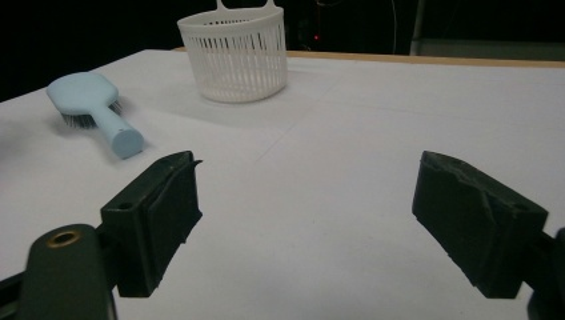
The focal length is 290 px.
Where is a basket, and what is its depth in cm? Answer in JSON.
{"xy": [232, 36], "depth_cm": 30.7}
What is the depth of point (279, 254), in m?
0.175
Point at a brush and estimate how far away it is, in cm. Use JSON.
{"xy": [81, 92], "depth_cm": 35.0}
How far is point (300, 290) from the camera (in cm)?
15.5
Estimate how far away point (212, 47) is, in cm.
32.1
